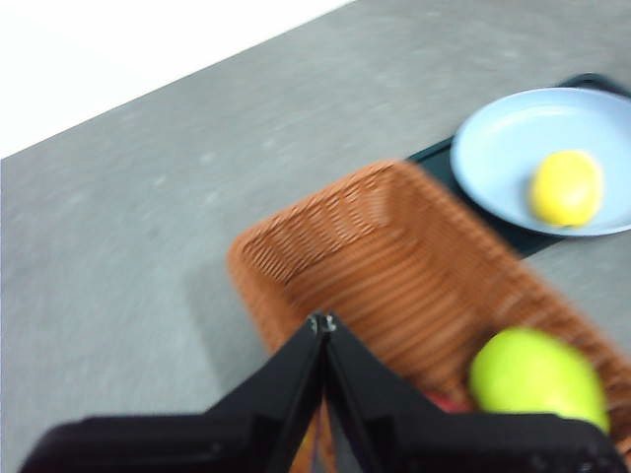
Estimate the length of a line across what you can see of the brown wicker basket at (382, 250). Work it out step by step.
Actual size ≈ 28.7 cm
Edge pixels: (251, 228), (608, 341)
Size in pixels = √((608 - 251)² + (341 - 228)²) = 374 px
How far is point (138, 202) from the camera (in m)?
0.550
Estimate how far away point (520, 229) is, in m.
0.423
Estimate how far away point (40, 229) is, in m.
0.553
